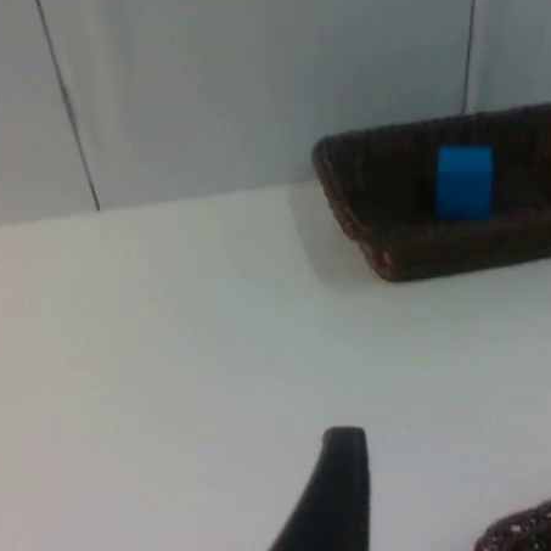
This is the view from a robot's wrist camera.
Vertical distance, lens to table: 42.4 cm
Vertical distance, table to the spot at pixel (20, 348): 0.0 cm
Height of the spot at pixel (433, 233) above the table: 6.8 cm
